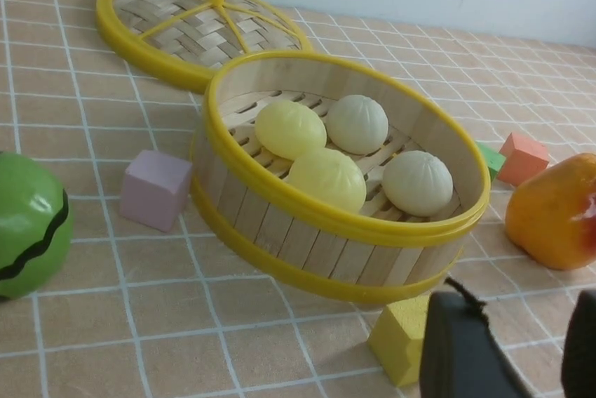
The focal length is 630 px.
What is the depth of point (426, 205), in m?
0.445
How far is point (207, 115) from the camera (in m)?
0.426
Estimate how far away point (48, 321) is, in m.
0.335
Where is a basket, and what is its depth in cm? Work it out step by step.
Pixel: (373, 257)
Edge pixels: (198, 127), (471, 229)
Span in pixels = √((471 − 198)² + (229 − 127)²) = 291 px
True span ≈ 19.3 cm
Depth = focal length × true span ÷ span in pixels = 630 × 19.3 ÷ 291 = 41.8 cm
